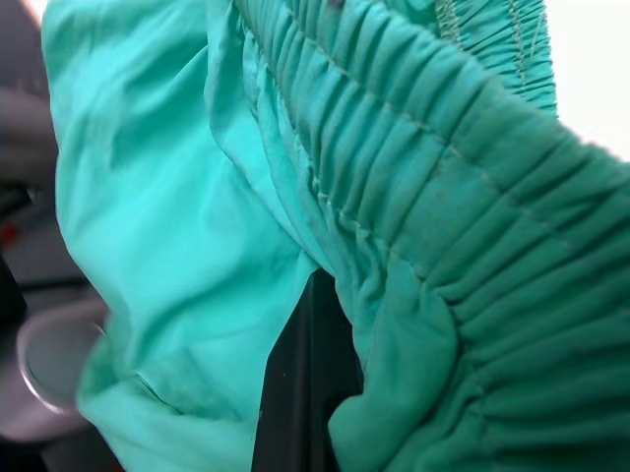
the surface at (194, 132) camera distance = 126 mm
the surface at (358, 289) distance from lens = 69 mm
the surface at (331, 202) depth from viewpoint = 71 mm
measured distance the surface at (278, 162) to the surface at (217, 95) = 38 mm
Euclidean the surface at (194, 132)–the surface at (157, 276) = 48 mm
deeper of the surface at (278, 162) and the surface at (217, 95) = the surface at (217, 95)
